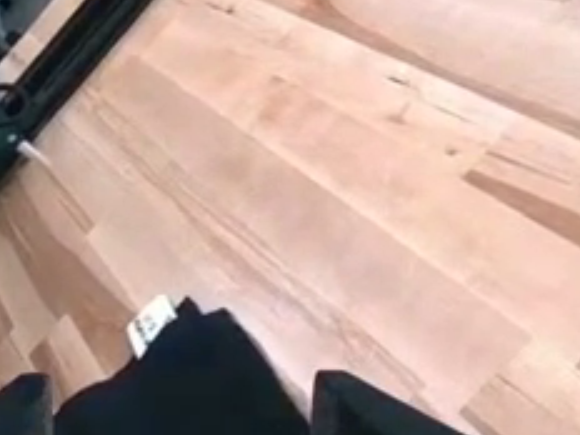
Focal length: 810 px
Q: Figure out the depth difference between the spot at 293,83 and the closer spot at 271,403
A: 148 mm
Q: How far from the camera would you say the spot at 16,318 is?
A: 608 mm
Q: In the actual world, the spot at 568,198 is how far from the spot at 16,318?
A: 399 mm
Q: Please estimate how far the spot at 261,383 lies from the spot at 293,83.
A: 227 mm
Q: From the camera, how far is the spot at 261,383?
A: 438 mm
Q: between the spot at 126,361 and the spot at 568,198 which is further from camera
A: the spot at 126,361
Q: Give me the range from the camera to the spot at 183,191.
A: 579 mm
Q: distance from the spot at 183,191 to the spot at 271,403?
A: 201 mm
